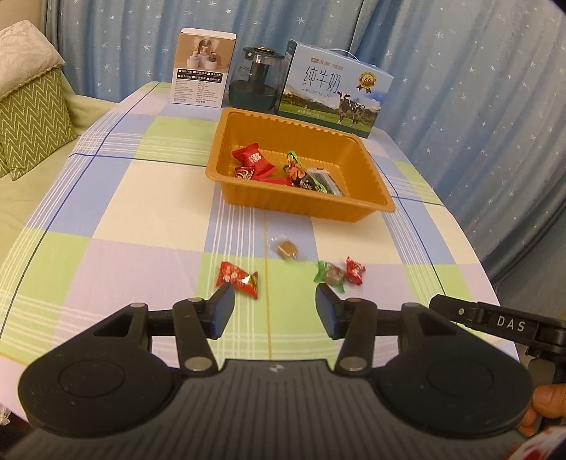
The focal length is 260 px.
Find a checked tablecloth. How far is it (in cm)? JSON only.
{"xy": [148, 219], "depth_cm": 31.9}
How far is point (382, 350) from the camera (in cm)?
26.8
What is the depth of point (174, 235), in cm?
31.5
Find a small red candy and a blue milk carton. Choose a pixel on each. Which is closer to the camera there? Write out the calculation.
Small red candy: pixel (354, 271), depth ≈ 32.5 cm
Blue milk carton: pixel (334, 96), depth ≈ 61.7 cm
Depths: 32.5 < 61.7
Closer to the camera: small red candy
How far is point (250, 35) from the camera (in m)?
0.741
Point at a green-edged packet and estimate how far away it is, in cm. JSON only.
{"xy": [296, 169], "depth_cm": 41.6}
